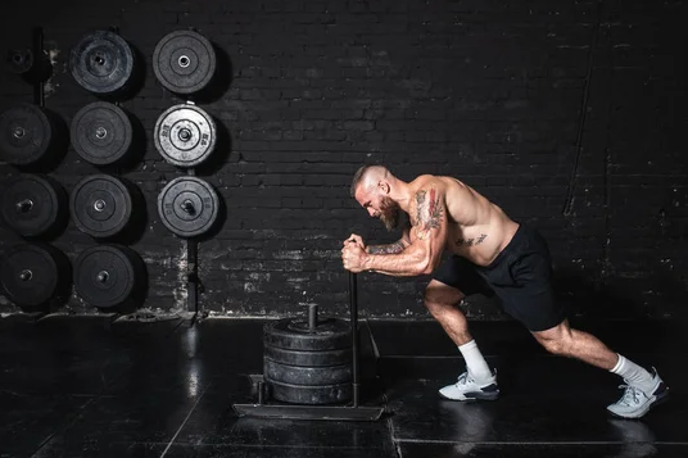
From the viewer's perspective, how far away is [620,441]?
7.69 feet

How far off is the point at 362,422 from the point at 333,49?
3.03 metres

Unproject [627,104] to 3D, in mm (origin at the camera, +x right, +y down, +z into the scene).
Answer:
(2264, -996, 4451)

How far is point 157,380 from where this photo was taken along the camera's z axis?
120 inches

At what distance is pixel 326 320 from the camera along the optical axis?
280cm

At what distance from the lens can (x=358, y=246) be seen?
7.72 feet

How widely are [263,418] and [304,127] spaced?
2589 millimetres

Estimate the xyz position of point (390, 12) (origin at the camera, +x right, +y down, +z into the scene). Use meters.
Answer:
(0.37, -1.73, 4.43)

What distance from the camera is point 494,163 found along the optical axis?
4486mm

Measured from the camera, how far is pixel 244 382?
3036 mm

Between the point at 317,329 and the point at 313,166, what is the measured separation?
210 centimetres

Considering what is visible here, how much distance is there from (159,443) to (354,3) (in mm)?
3547

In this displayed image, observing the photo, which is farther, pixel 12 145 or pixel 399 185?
pixel 12 145

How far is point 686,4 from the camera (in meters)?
4.40

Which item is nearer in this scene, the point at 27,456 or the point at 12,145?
the point at 27,456

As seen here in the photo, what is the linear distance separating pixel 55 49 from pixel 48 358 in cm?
257

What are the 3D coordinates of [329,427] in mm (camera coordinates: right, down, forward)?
(-66, 882, 2454)

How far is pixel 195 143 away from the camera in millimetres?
4239

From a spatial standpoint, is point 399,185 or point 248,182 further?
point 248,182

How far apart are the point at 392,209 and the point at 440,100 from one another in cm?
213

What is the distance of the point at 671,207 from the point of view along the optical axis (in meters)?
4.47
